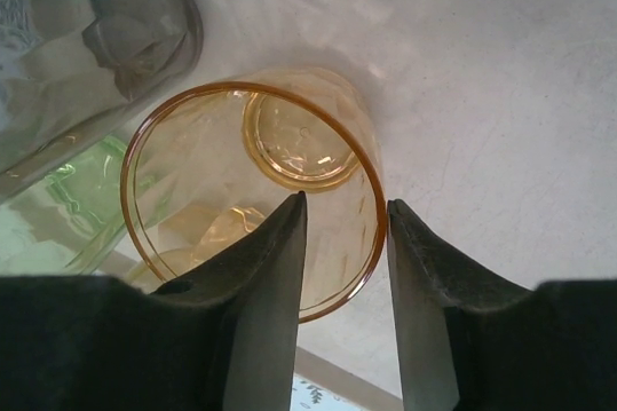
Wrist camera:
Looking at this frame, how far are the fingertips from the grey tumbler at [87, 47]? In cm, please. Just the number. 8.9
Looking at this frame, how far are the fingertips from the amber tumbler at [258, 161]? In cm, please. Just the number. 8.5
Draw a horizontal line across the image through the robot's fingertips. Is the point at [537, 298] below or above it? below
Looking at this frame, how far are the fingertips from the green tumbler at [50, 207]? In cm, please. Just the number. 19.6
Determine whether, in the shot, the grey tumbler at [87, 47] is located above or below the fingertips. above
